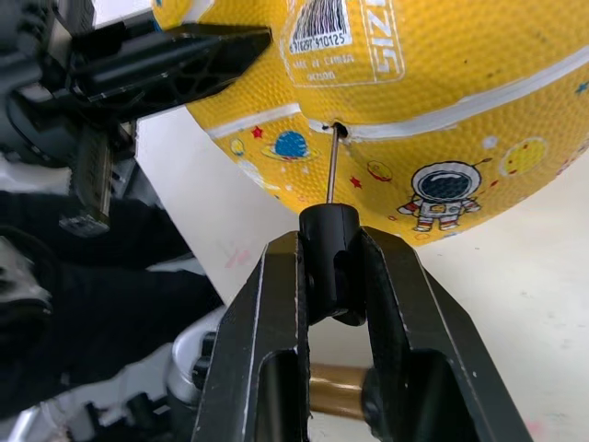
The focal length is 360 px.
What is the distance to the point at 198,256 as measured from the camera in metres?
0.332

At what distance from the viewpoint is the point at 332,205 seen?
9.6cm

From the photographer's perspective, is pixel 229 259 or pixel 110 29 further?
pixel 229 259

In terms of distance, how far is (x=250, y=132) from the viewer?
162 millimetres

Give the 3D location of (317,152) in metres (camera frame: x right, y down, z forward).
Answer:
(0.010, -0.027, 0.156)

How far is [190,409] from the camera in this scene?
37.7cm

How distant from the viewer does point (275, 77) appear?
0.146 m

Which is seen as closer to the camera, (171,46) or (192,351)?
(171,46)

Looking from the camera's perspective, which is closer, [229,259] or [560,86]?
[560,86]

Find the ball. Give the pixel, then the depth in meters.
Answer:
(441,102), 0.084 meters

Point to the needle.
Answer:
(333, 166)

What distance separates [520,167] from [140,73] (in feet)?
0.416

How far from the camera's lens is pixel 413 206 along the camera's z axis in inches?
4.56

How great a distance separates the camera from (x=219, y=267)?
312 millimetres

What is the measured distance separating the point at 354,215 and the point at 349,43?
0.043 meters

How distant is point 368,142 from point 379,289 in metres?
0.048

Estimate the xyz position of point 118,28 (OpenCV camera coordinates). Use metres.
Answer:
(-0.065, -0.070, 0.134)

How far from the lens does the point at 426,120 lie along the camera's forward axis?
89 mm

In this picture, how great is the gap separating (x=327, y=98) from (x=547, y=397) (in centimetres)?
17.2
